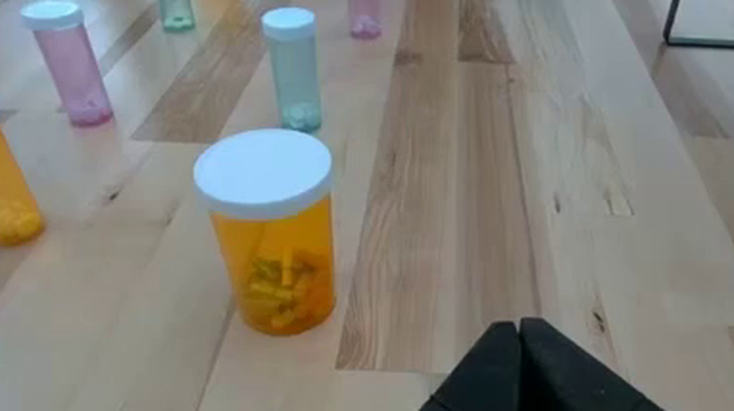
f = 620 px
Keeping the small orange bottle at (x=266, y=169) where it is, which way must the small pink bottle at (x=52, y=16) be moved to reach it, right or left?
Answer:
right
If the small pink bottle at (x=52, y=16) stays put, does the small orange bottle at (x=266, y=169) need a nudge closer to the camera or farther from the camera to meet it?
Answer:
farther
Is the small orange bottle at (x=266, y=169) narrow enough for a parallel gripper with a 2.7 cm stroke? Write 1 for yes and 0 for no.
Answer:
0
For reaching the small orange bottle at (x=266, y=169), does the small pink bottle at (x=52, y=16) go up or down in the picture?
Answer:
down
